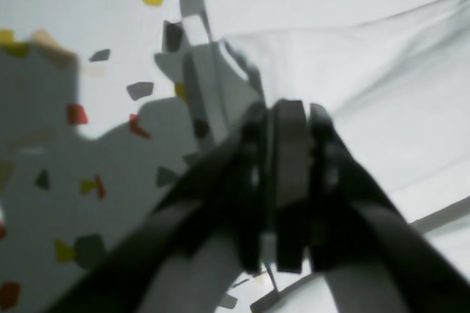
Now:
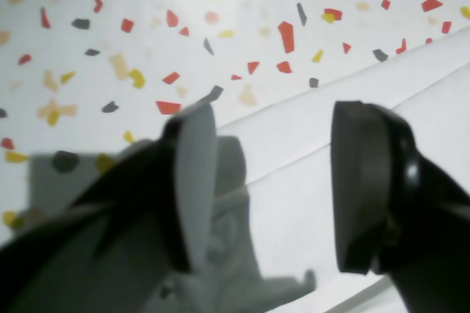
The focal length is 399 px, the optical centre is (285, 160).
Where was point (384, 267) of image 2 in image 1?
on the gripper
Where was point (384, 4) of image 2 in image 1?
out of view
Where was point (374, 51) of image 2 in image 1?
out of view
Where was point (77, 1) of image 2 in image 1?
out of view
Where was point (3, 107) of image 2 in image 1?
out of view
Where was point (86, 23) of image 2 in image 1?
out of view
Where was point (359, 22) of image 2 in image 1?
out of view
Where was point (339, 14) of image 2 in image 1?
out of view
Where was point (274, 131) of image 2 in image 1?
out of view
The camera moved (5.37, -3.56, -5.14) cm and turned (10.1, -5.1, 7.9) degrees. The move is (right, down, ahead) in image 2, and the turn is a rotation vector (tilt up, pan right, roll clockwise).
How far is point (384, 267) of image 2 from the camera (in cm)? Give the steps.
In image 1: it moves with the camera, so can't triangulate
Depth ≈ 9.1 cm
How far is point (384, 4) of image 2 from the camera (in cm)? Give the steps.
In image 1: out of view, so can't triangulate
Depth ≈ 25.3 cm
